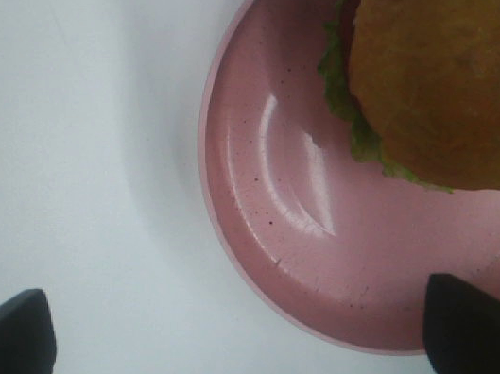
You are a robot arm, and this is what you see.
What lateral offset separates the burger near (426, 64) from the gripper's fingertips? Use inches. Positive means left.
-2.4
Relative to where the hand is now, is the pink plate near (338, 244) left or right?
right
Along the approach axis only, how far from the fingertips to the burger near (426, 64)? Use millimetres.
51
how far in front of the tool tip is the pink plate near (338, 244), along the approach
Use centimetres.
12.0
